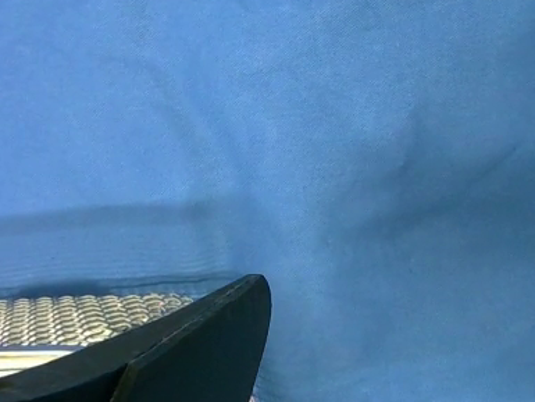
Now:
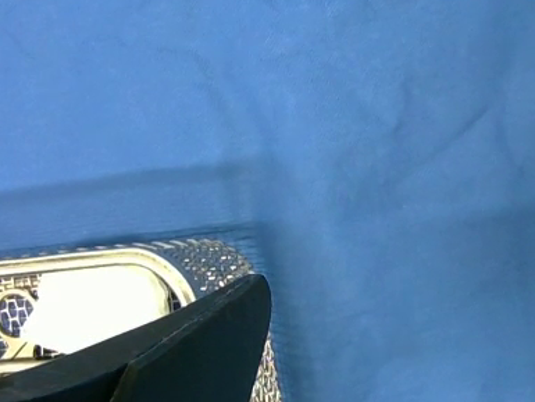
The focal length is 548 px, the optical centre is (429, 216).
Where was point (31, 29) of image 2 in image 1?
out of view
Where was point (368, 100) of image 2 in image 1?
[369, 131]
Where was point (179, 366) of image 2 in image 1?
on the gripper
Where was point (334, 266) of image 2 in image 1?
[328, 326]
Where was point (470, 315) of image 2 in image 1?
[490, 385]
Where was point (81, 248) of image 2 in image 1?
[29, 295]
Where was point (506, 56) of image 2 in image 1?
out of view
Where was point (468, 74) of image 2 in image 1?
[497, 101]
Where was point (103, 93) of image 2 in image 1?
[38, 111]
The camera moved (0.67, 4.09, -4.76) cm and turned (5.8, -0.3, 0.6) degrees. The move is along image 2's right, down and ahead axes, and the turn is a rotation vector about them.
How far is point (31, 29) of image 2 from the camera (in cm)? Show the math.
Same point in image 1: out of view, so can't triangulate
Depth ≈ 25.5 cm
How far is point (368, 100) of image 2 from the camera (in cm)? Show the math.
Same point in image 1: (369, 131)
Lens distortion: small
Without the rotation = (369, 131) rotated by (-5.8, 0.3, -0.6) degrees = (372, 188)
Disparity in y = 188 − 100 = 88 px
Pixels from centre = 188 − 216 = -28 px
Depth = (focal length × move down − pixels from centre × move ahead) ÷ disparity = (548 × 4.09 − (-28) × (-4.76)) ÷ 88 = (2241.32 − 133.28) ÷ 88 = 2108.04 ÷ 88 = 24.0 cm
